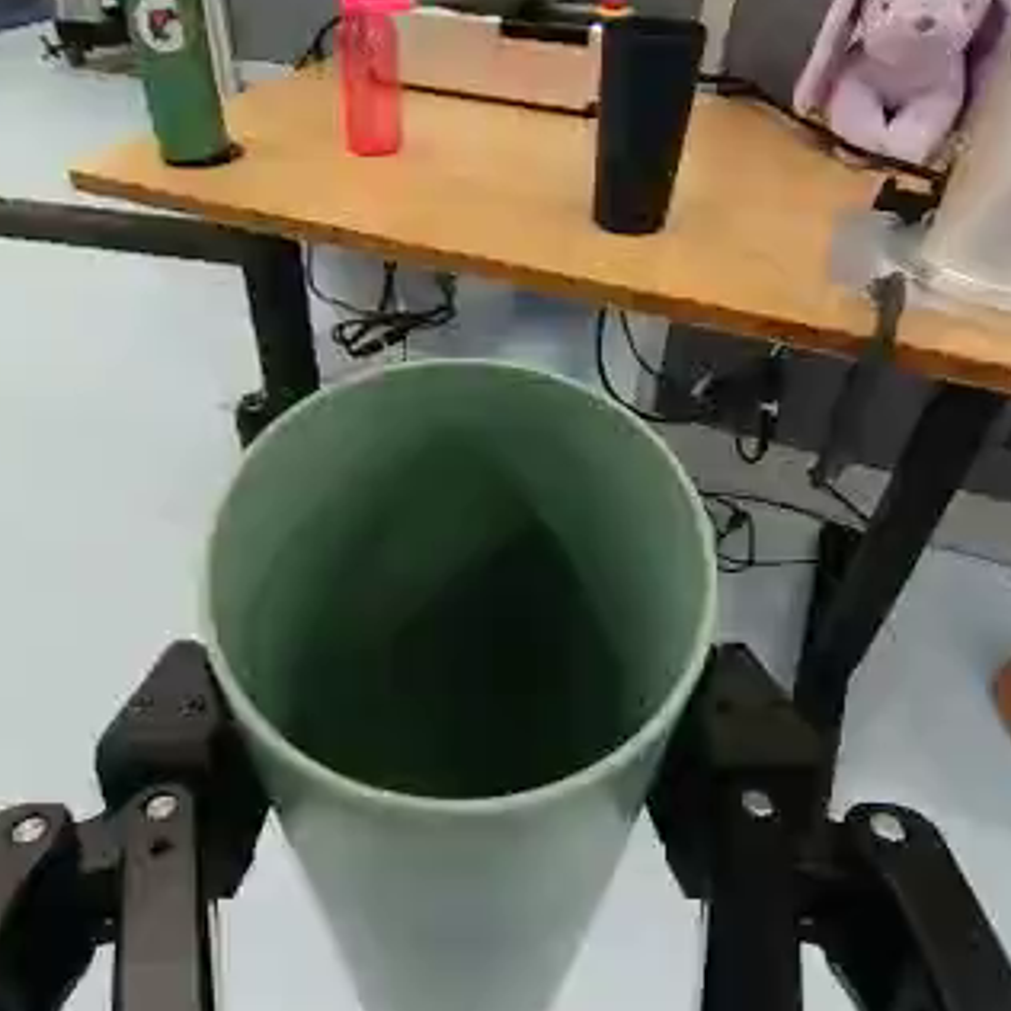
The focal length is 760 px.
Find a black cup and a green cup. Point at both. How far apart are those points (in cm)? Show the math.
Black cup: pixel (651, 52), depth ≈ 57.1 cm
Green cup: pixel (468, 583), depth ≈ 17.6 cm
Gap across the image ≈ 36.8 cm
Depth gap = 57.1 - 17.6 = 39.5 cm
Straight-line distance = √(gap across the image² + depth gap²) = √(36.8² + 39.5²) = 54.0 cm
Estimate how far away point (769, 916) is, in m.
0.10
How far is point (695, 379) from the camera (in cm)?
124.4
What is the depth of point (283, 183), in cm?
76.5
